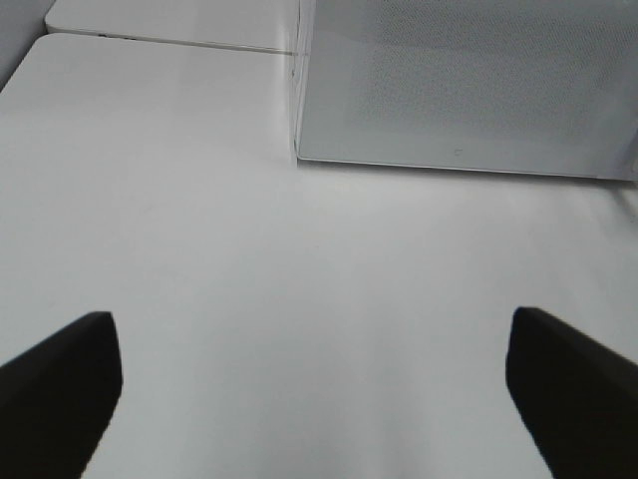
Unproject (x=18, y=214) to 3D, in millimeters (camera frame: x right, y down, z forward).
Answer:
(-270, -3, 450)

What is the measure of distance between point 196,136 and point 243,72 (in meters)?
0.14

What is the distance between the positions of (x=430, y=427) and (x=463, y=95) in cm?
29.1

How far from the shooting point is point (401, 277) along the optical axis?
1.438ft

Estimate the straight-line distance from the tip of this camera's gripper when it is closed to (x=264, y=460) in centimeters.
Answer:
24.7

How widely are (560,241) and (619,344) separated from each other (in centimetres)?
11.0

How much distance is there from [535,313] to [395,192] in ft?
1.32

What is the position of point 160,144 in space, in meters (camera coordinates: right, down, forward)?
(-0.167, -0.079, 0.529)

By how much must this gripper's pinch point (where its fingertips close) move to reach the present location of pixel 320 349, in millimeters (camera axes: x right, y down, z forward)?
(3, 72, 265)

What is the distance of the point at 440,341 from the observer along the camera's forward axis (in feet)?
1.31

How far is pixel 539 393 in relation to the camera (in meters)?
0.11

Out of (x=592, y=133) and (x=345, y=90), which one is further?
(x=592, y=133)

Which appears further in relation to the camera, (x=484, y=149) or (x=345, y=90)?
(x=484, y=149)

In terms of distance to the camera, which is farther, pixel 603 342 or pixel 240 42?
pixel 240 42

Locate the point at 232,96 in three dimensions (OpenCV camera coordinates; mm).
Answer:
(-102, -147, 597)

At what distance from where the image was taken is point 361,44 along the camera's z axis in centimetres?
42.0

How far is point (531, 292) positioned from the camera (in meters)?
0.44

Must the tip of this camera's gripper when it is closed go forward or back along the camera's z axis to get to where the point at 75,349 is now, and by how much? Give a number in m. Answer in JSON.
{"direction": "back", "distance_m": 0.022}

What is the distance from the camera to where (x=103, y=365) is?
11.0 cm

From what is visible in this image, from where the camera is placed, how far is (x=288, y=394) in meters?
0.36

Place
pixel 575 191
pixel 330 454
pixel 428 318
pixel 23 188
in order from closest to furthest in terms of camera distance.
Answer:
pixel 330 454 < pixel 428 318 < pixel 23 188 < pixel 575 191

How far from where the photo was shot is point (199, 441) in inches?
13.14

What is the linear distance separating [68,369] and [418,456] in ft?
0.99

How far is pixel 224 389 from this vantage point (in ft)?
1.18

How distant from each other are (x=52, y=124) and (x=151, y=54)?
0.557ft

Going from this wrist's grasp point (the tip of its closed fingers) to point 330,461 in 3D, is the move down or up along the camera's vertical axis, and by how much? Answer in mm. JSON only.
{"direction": "down", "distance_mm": 131}

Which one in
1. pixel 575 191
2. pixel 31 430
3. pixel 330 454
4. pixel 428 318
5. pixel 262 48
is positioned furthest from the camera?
pixel 262 48
